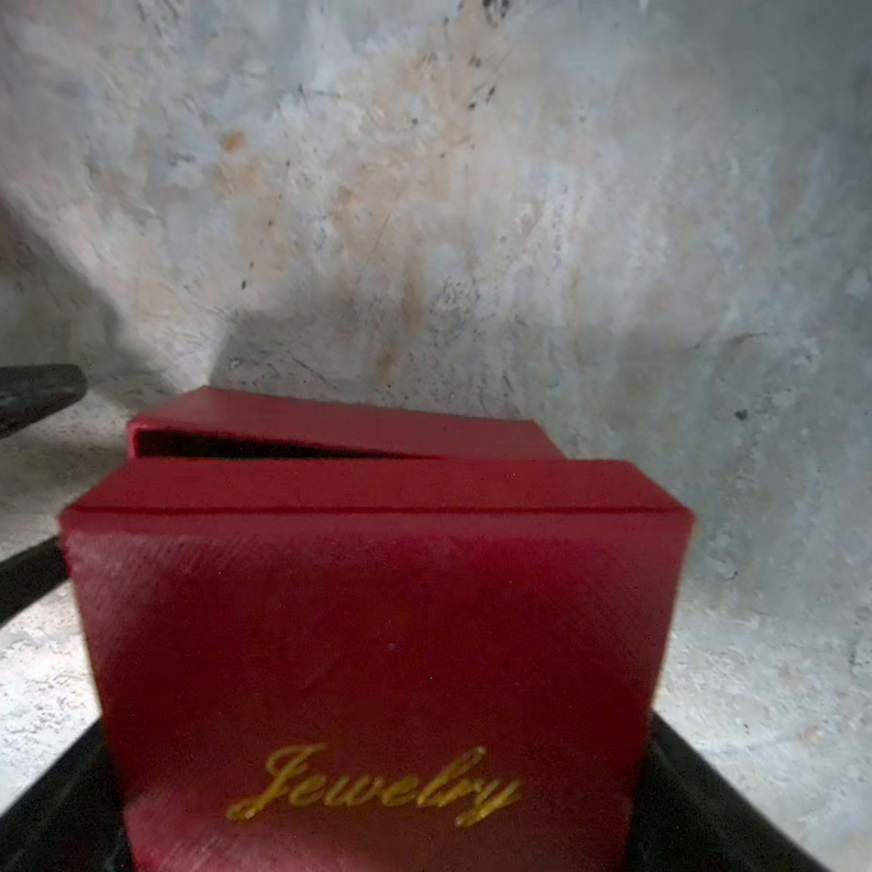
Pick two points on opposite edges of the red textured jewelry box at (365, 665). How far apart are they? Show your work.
Physical span ~ 7.2 cm
Opposite edges: (92, 665), (660, 665)
Span in pixels = 660 - 92 = 568 px
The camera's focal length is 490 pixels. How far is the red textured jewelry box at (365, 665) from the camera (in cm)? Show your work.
Depth = focal length * physical span / span in pixels = 490 * 7.2 / 568 = 6.2 cm
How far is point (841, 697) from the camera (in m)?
0.13
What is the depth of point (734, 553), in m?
0.12
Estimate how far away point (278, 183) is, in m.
0.10
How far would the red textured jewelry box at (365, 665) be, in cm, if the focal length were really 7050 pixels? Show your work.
Depth = focal length * physical span / span in pixels = 7050 * 7.2 / 568 = 89.4 cm
